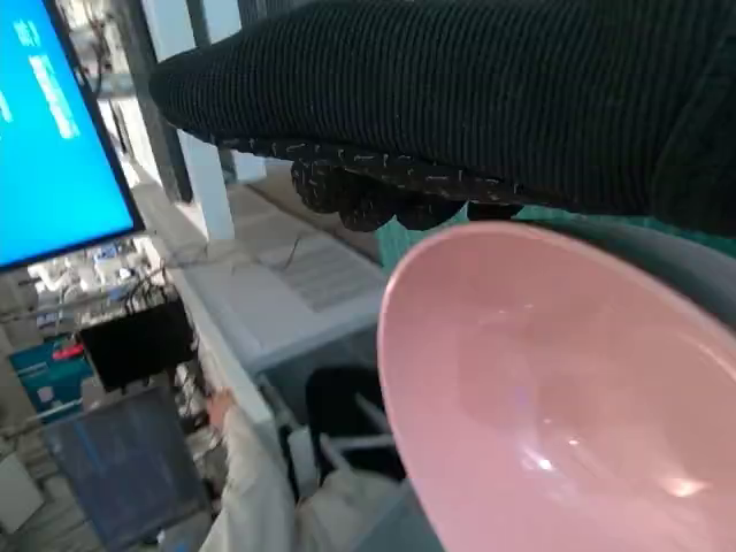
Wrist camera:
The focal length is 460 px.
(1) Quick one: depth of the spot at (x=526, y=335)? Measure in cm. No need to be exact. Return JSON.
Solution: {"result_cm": 14}
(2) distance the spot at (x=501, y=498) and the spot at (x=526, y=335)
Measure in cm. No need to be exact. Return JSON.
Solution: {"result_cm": 6}
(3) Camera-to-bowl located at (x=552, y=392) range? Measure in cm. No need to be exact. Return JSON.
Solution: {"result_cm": 15}
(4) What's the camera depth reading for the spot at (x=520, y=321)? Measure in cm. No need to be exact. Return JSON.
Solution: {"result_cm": 14}
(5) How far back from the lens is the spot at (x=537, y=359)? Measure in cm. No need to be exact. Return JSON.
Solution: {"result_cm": 15}
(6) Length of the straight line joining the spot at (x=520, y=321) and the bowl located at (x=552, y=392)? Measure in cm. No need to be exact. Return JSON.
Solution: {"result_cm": 3}
